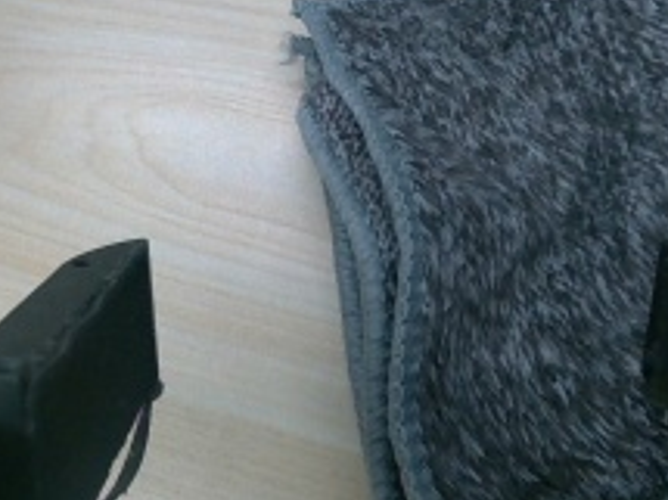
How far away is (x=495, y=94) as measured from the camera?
6.24 inches

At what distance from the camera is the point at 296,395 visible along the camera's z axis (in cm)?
15.6

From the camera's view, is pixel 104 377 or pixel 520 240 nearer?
pixel 104 377

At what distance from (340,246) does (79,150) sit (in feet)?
0.265

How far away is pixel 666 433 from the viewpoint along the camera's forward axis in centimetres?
12.6

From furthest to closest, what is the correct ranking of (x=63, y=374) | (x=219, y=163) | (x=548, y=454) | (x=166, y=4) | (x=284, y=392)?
(x=166, y=4), (x=219, y=163), (x=284, y=392), (x=548, y=454), (x=63, y=374)

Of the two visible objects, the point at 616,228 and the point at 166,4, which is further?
the point at 166,4

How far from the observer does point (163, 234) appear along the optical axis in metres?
0.175

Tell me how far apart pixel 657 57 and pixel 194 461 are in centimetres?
13.8

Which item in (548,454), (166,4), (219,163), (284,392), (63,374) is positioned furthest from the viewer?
(166,4)

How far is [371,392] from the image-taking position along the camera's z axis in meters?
0.135

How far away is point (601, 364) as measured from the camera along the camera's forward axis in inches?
5.22

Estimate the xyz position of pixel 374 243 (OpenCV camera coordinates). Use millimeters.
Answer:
(8, -1, 136)

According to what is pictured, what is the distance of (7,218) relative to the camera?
0.181 m

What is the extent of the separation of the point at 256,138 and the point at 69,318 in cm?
11.3

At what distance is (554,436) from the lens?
0.420 feet

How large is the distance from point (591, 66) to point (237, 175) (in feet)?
0.300

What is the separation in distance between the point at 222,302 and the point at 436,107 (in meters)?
0.070

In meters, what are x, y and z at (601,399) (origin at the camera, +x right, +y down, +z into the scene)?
(0.052, 0.029, 0.130)

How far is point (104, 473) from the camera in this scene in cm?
8.3

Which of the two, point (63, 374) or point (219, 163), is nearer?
point (63, 374)

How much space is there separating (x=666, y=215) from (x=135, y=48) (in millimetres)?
151

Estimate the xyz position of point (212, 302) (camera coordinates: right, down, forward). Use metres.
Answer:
(-0.030, 0.013, 0.166)
